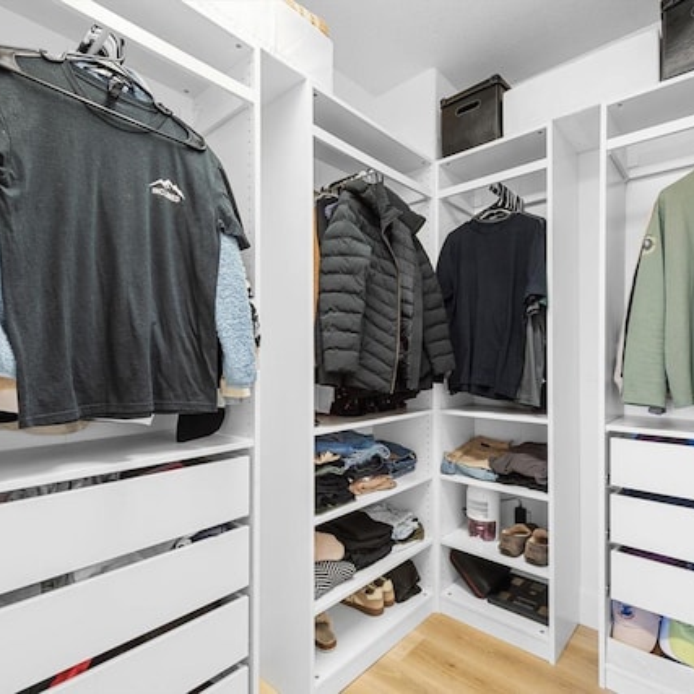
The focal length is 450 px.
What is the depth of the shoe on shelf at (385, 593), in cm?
188.0
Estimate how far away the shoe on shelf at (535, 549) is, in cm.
176.6
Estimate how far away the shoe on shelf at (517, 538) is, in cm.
184.4
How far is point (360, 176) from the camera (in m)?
1.685
